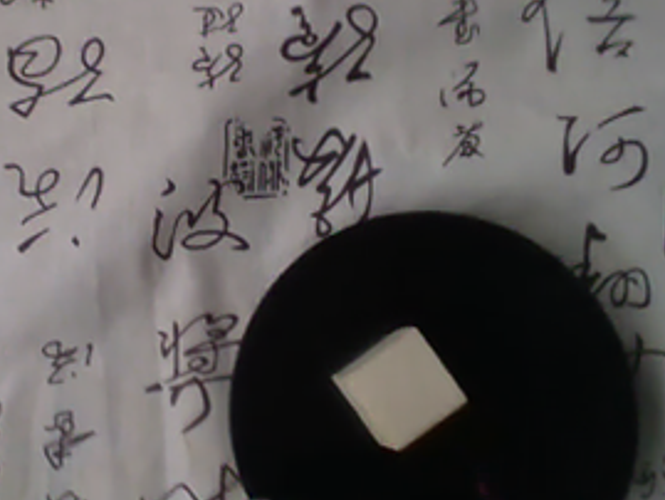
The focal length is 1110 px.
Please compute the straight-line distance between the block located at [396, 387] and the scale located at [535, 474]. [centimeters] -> 7.1 cm
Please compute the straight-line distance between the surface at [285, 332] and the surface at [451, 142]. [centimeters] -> 10.3 cm
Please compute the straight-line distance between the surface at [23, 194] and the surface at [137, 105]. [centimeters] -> 5.6 cm
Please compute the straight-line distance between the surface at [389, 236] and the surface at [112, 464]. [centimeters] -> 13.5 cm
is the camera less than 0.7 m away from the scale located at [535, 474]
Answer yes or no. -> yes
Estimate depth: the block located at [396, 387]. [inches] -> 15.4 in
